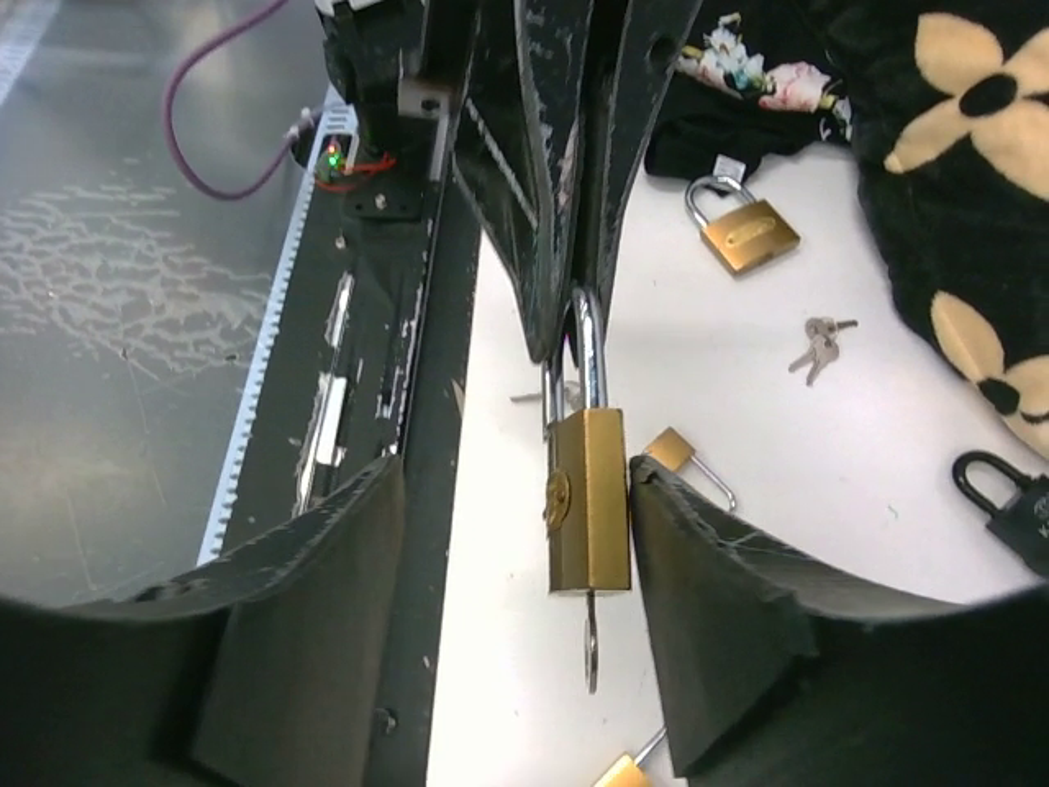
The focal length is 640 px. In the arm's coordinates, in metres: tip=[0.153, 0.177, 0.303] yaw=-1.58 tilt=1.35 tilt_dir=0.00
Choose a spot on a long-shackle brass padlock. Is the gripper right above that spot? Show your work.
Long-shackle brass padlock: pixel (587, 523)
Where the gripper would land: (527, 626)
Offset right in the picture ≈ 0.015 m
Offset up in the picture ≈ -0.015 m, after correcting for the viewing angle (in raw pixels, the point is above the landing spot)
Picture right, in the arm's axes = (cos(yaw), sin(yaw)) = (cos(-1.58), sin(-1.58)) = (-0.009, -1.000)
Picture up, in the arm's axes = (-sin(yaw), cos(yaw)) = (1.000, -0.009)
Move = offset right × picture right + offset up × picture up = 0.015 × (-0.009, -1.000) + (-0.015) × (1.000, -0.009) = (-0.015, -0.015) m
Target = tip + move = (0.153, 0.177) + (-0.015, -0.015) = (0.138, 0.162) m
Distance to move = √((-0.015)² + (-0.015)²) = 0.021 m
Lined up (within 0.02 m)? 0.021 ≥ 0.02, so no
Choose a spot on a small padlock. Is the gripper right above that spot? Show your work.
Small padlock: pixel (1018, 523)
Where the gripper would land: (527, 626)
Offset right in the picture ≈ 0.322 m
Offset up in the picture ≈ 0.059 m
Picture right, in the arm's axes = (cos(yaw), sin(yaw)) = (cos(-1.58), sin(-1.58)) = (-0.009, -1.000)
Picture up, in the arm's axes = (-sin(yaw), cos(yaw)) = (1.000, -0.009)
Move = offset right × picture right + offset up × picture up = 0.322 × (-0.009, -1.000) + 0.059 × (1.000, -0.009) = (0.056, -0.323) m
Target = tip + move = (0.153, 0.177) + (0.056, -0.323) = (0.209, -0.146) m
Distance to move = √(0.056² + (-0.323)²) = 0.328 m
Lined up (within 0.02 m)? 0.328 ≥ 0.02, so no
